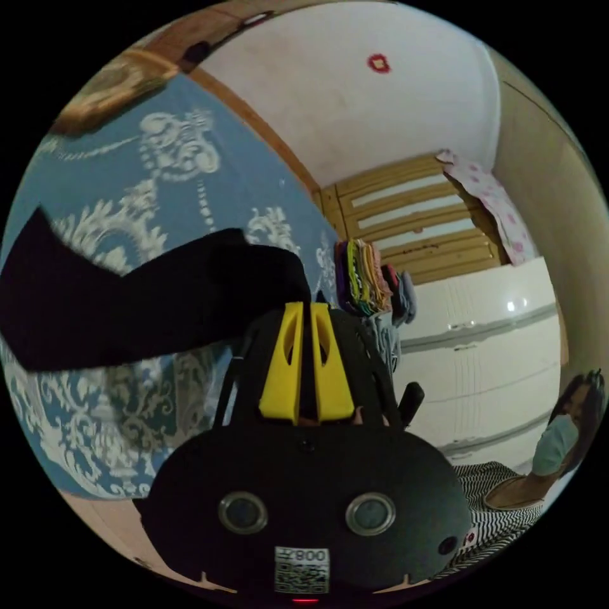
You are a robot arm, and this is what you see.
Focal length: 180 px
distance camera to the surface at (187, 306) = 29.2 cm
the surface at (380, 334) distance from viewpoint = 95.2 cm
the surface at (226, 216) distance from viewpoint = 40.4 cm
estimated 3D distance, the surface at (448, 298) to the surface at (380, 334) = 132.7 cm
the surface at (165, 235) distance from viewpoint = 26.2 cm
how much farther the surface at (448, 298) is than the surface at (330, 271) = 58.8 cm
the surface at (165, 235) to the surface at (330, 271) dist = 85.9 cm
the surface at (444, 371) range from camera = 149.3 cm
